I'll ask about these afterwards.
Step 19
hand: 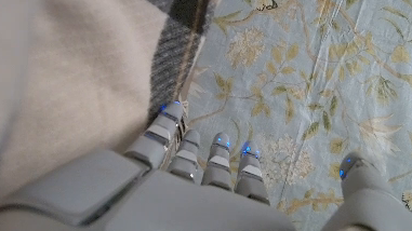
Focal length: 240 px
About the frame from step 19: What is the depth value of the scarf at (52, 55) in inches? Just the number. 4.8
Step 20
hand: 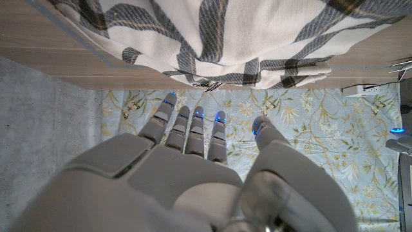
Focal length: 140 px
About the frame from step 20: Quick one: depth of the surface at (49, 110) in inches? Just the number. 18.0
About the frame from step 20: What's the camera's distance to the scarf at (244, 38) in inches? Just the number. 8.7
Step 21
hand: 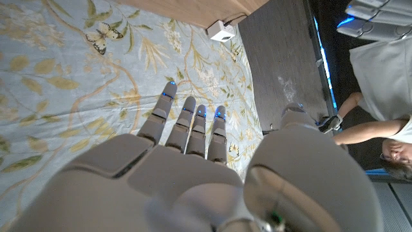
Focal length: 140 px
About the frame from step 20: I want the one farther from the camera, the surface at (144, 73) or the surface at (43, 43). surface at (144, 73)
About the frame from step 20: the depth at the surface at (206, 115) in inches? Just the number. 27.8
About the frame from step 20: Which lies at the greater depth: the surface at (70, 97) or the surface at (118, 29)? surface at (70, 97)
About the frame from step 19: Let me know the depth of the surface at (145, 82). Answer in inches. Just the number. 6.9
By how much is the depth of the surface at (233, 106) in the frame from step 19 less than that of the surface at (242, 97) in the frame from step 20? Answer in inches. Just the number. 9.1
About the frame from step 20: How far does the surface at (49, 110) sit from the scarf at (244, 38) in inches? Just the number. 24.3
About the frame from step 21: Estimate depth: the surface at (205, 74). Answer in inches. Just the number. 24.1
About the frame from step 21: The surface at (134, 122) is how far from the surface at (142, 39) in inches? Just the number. 9.1
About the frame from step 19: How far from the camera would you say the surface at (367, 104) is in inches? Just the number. 18.8
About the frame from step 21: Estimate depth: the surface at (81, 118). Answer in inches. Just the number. 11.3
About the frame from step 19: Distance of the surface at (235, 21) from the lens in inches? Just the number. 20.8
